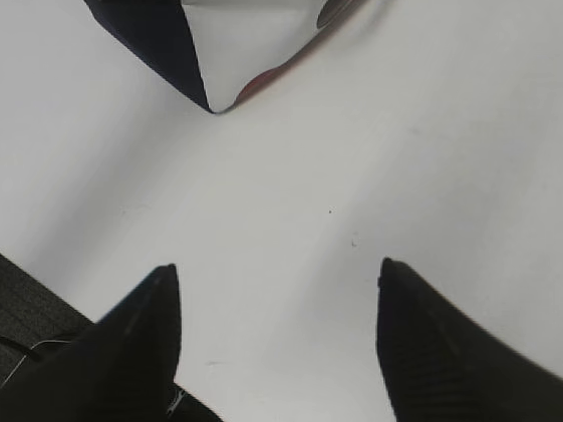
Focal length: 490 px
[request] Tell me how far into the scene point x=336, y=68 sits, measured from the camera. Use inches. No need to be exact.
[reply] 15
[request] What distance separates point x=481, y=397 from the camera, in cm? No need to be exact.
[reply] 7
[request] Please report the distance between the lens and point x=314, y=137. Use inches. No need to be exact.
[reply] 14
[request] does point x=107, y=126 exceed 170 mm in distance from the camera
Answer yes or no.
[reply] Yes
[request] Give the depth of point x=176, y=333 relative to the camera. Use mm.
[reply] 115
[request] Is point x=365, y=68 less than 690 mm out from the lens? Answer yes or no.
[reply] Yes
